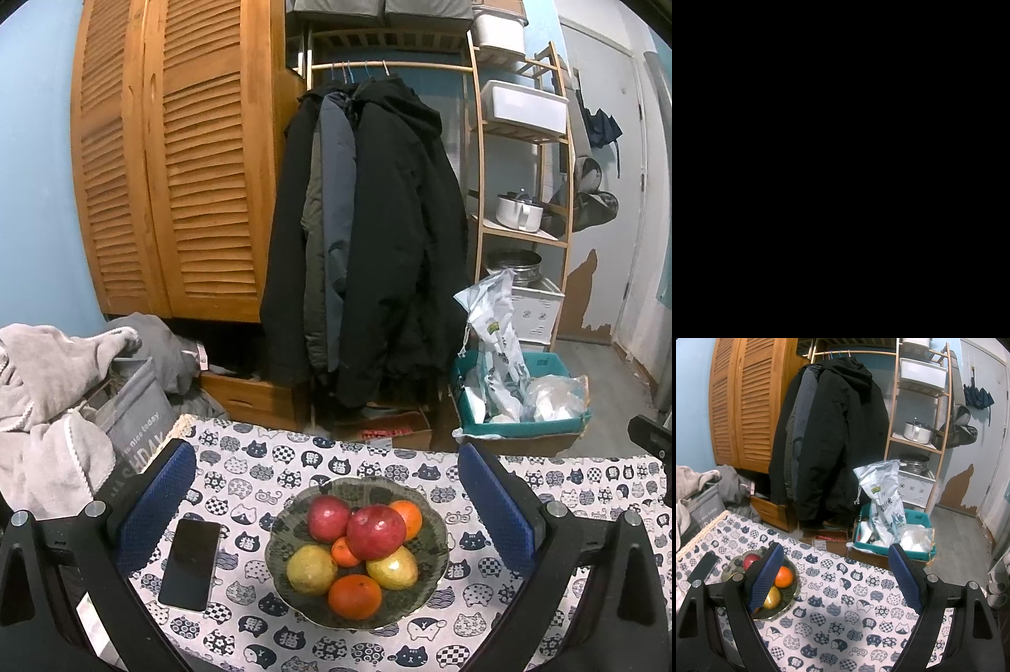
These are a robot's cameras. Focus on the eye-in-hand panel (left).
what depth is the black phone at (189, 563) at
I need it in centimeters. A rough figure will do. About 33cm
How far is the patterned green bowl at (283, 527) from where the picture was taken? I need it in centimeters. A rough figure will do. About 41cm
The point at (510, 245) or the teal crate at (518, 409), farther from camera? The point at (510, 245)
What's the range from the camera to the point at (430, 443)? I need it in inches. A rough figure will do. About 34in
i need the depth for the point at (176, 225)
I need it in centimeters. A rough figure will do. About 75cm
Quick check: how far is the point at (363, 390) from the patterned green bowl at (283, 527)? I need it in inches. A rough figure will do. About 15in
